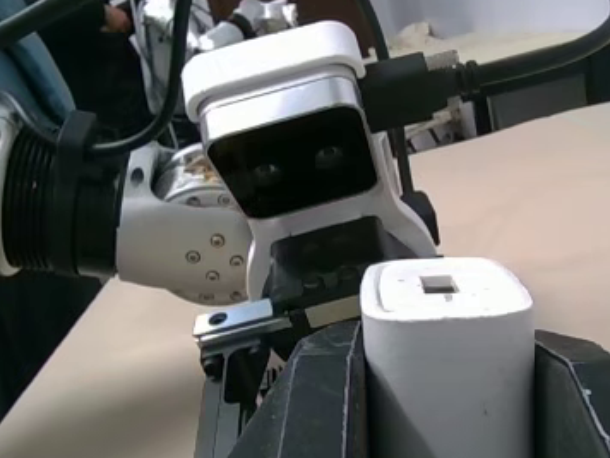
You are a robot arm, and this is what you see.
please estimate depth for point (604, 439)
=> 6 centimetres
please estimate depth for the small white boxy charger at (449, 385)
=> 8 centimetres
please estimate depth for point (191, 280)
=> 27 centimetres
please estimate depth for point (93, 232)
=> 27 centimetres
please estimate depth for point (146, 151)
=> 27 centimetres
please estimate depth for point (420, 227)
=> 21 centimetres
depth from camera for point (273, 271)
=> 20 centimetres
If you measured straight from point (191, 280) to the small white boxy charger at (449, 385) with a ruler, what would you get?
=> 20 centimetres
